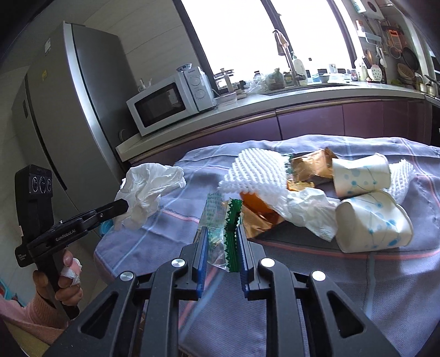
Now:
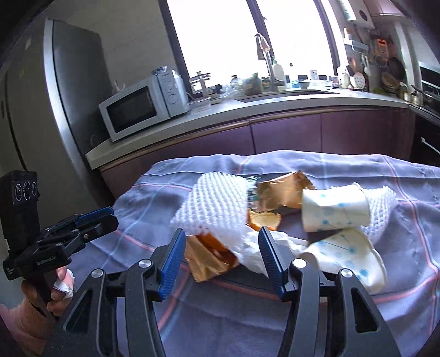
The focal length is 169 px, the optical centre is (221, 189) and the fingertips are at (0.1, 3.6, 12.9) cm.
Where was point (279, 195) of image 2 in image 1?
[311, 167]
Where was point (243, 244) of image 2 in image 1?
[286, 199]
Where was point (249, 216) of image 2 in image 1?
[287, 184]
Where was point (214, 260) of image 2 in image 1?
[258, 220]
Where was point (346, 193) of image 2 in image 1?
[369, 160]
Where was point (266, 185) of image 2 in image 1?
[299, 160]
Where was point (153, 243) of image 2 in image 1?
[194, 214]
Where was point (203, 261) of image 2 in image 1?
[248, 220]
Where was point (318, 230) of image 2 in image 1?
[348, 192]
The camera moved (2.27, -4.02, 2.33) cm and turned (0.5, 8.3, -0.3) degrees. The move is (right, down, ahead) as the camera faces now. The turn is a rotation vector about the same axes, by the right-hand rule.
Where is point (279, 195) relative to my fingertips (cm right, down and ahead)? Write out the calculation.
In image 1: (311, 167)
Lens distortion: too large to triangulate
Depth ≈ 23.1 cm
Right of the camera ≈ 8.3 cm
Down from the camera ≈ 0.8 cm
From the fingertips = (right, down, depth) - fingertips = (8.3, 0.8, 23.1) - (0.1, 3.6, 12.9) = (8.2, -2.8, 10.2) cm
Would the fingertips close on that exact spot? no
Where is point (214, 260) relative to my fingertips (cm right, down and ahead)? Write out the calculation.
In image 1: (258, 220)
Lens distortion: too large to triangulate
Depth ≈ 17.3 cm
Right of the camera ≈ -0.7 cm
Down from the camera ≈ 7.7 cm
From the fingertips = (right, down, depth) - fingertips = (-0.7, 7.7, 17.3) - (0.1, 3.6, 12.9) = (-0.8, 4.1, 4.4) cm
Would the fingertips close on that exact spot? no
